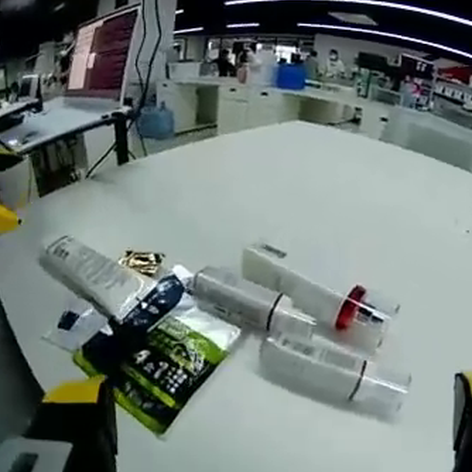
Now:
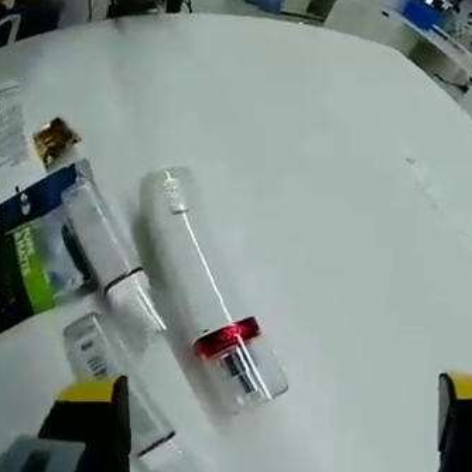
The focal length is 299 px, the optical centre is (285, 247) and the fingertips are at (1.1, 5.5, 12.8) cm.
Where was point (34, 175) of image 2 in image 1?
[145, 287]
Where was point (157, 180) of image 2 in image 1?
[252, 251]
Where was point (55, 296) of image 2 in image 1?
[224, 348]
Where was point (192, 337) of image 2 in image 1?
[331, 322]
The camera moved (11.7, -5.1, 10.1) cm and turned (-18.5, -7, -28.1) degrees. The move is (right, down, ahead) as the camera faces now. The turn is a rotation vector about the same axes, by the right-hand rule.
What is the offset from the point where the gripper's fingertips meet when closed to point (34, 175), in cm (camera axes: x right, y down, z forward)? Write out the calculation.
Match in image 1: (145, 287)
Lens distortion: too large to triangulate
Depth by eye ≈ 17.2 cm
Right of the camera ≈ -20.3 cm
Down from the camera ≈ -5.7 cm
Offset = (right, down, depth) - fingertips = (-20.3, -5.7, 17.2) - (1.1, 5.5, 12.8) = (-21.4, -11.2, 4.4) cm
Between the fingers? no
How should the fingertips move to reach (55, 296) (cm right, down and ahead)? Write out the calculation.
Match in image 1: (224, 348)
Lens distortion: too large to triangulate
Depth by eye ≈ 15.0 cm
Right of the camera ≈ -15.0 cm
Down from the camera ≈ 3.2 cm
Offset = (right, down, depth) - fingertips = (-15.0, 3.2, 15.0) - (1.1, 5.5, 12.8) = (-16.1, -2.3, 2.2) cm
Between the fingers? no
